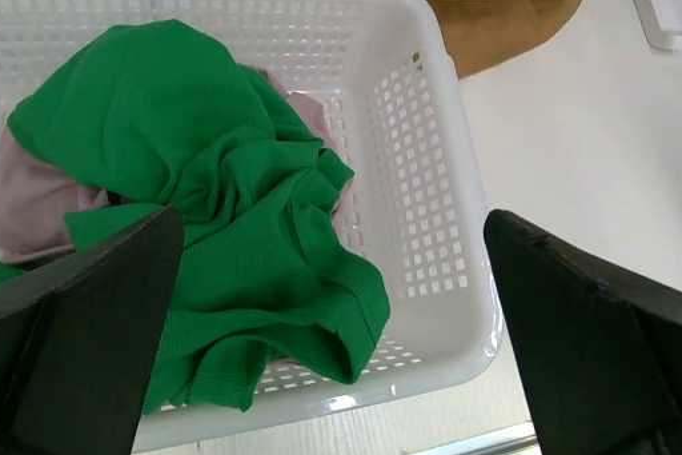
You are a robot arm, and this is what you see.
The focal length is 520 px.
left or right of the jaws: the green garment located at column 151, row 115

left

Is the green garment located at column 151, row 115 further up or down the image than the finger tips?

up

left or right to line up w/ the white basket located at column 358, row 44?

right

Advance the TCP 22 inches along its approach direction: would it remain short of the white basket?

no

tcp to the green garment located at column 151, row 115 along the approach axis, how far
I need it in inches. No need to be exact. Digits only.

5

